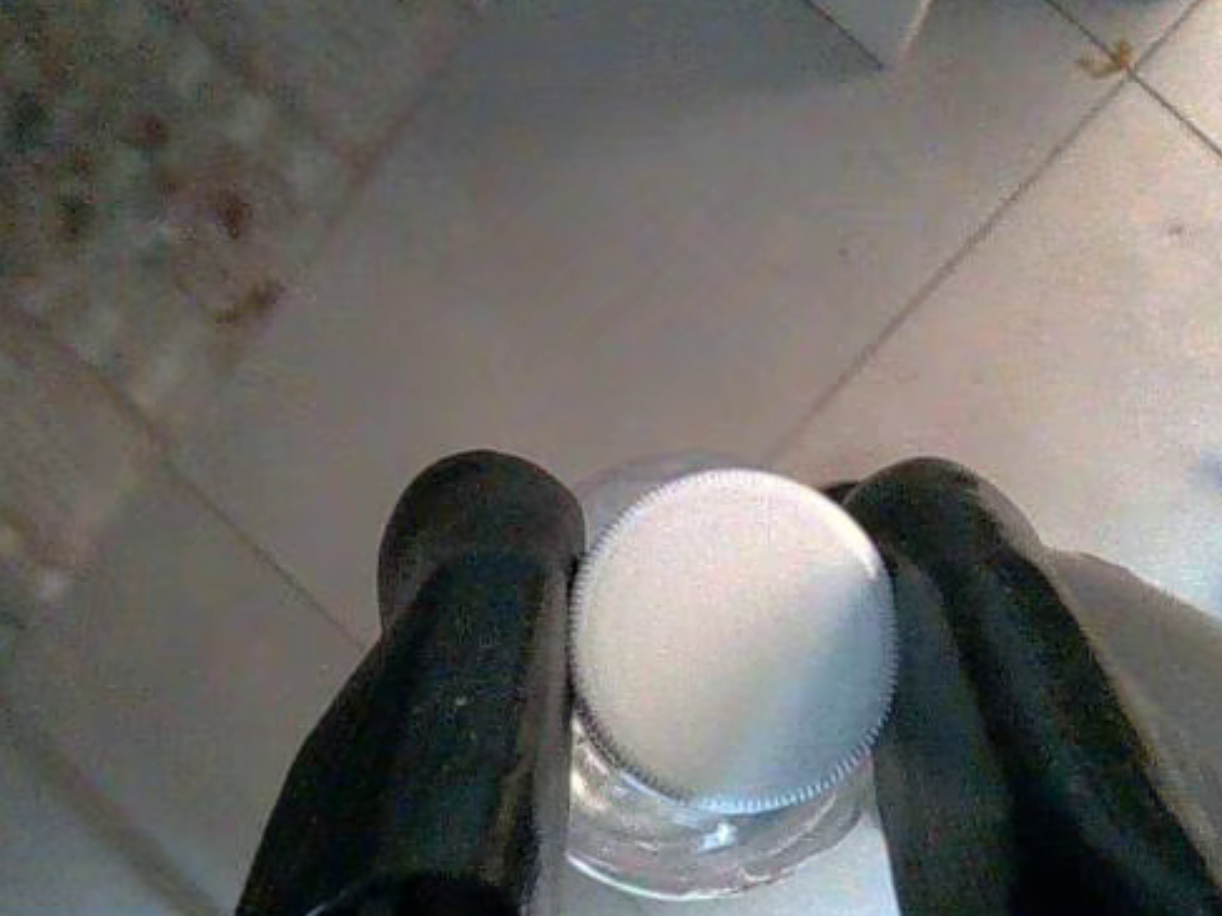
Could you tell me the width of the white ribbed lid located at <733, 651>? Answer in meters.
0.026 meters.
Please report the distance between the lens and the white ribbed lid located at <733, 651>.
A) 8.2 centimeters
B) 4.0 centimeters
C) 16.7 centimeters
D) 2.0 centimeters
A)
